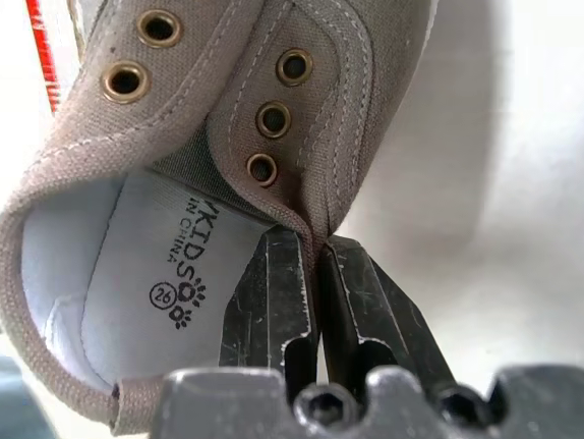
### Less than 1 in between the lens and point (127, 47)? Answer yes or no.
no

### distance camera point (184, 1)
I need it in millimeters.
From the lens, point (184, 1) is about 77 mm away.

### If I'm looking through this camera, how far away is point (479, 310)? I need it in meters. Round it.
Measured from the camera, point (479, 310) is 0.15 m away.

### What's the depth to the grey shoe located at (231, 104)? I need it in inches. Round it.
The grey shoe located at (231, 104) is at a depth of 4 in.

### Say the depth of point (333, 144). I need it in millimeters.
The estimated depth of point (333, 144) from the camera is 91 mm.

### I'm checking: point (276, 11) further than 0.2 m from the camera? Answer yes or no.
no

